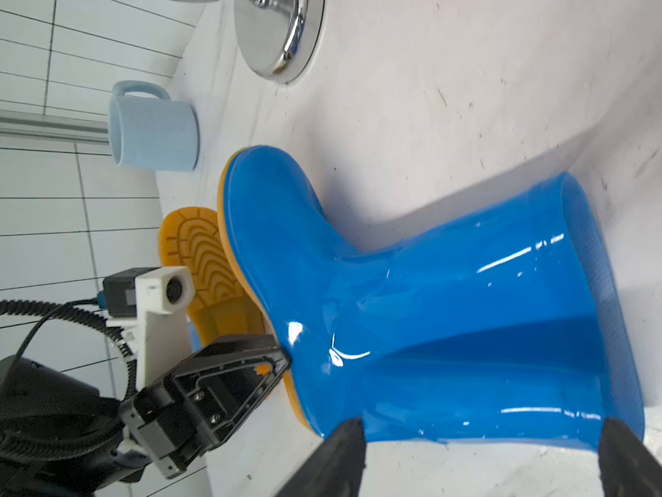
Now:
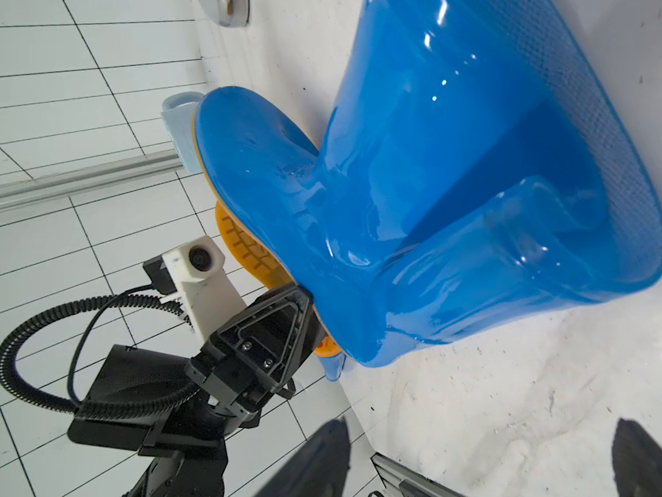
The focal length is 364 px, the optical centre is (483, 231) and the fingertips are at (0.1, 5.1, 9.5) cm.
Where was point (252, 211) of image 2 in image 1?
[261, 268]
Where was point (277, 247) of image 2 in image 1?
[271, 309]
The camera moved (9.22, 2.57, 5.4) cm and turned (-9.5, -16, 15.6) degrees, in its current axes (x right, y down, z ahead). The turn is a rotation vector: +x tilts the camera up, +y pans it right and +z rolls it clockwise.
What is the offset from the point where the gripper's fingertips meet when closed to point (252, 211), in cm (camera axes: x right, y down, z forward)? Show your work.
Match in image 1: (261, 268)
Lens distortion: small
Corrected for the turn = (261, 268) rotated by (9.5, 16, -15.6) degrees = (392, 246)
Parallax in x = 392 − 252 = 140 px
Pixels from centre = 392 − 483 = -91 px
Depth = (focal length × move right − pixels from centre × move ahead) ÷ parallax = (364 × 9.22 − (-91) × 5.4) ÷ 140 = (3356.08 − (-491.4)) ÷ 140 = 3847.48 ÷ 140 = 27.5 cm
Right of the camera = (x − centre x) × depth ÷ focal length = (252 − 483) × 27.5 ÷ 364 = -17.5 cm
Down from the camera = (y − centre y) × depth ÷ focal length = (211 − 231) × 27.5 ÷ 364 = -1.5 cm
From the fingertips = (right, down, depth) − fingertips = (-17.5, -1.5, 27.5) − (0.1, 5.1, 9.5) = (-17.6, -6.6, 18.0) cm
If I closed now, would that point be between the fingertips? no
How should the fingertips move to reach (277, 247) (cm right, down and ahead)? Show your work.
Match in image 1: (271, 309)
Lens distortion: small
Corrected for the turn = (271, 309) rotated by (9.5, 16, -15.6) degrees = (410, 277)
Parallax in x = 410 − 277 = 133 px
Pixels from centre = 410 − 483 = -73 px
Depth = (focal length × move right − pixels from centre × move ahead) ÷ parallax = (364 × 9.22 − (-73) × 5.4) ÷ 133 = (3356.08 − (-394.2)) ÷ 133 = 3750.28 ÷ 133 = 28.2 cm
Right of the camera = (x − centre x) × depth ÷ focal length = (277 − 483) × 28.2 ÷ 364 = -16.0 cm
Down from the camera = (y − centre y) × depth ÷ focal length = (247 − 231) × 28.2 ÷ 364 = 1.2 cm
From the fingertips = (right, down, depth) − fingertips = (-16.0, 1.2, 28.2) − (0.1, 5.1, 9.5) = (-16.1, -3.9, 18.7) cm
If I closed now, would that point be between the fingertips? no
